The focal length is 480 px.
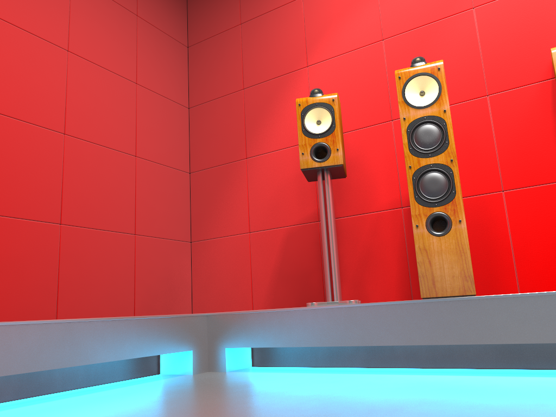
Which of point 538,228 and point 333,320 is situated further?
point 538,228

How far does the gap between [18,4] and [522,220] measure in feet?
9.03

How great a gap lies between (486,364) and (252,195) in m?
1.79

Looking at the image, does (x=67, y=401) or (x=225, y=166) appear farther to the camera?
(x=225, y=166)

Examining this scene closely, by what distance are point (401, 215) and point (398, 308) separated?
944 mm

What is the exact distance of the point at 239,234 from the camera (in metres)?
3.14

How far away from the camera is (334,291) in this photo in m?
2.17

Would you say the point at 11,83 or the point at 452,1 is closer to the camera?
the point at 11,83

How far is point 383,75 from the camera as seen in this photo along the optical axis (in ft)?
9.05

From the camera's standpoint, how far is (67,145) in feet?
8.61

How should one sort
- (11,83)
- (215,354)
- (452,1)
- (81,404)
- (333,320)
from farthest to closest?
(452,1)
(11,83)
(215,354)
(333,320)
(81,404)

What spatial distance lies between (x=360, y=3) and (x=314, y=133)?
3.71ft

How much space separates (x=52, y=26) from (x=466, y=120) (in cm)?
229

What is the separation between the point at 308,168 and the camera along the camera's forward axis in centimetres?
227

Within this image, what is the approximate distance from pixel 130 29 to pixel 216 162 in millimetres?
1035

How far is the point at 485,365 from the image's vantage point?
5.64 ft

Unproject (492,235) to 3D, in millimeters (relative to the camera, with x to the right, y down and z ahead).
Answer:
(1032, 130, 2320)

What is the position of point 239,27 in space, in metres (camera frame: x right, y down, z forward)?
(-0.27, -1.28, 3.41)

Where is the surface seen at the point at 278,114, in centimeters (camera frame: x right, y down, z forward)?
(1, -61, 311)

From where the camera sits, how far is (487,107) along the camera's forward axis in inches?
95.4

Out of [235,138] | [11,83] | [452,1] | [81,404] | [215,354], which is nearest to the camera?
[81,404]

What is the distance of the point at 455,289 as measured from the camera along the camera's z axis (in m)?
1.86

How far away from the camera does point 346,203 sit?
2.76 meters
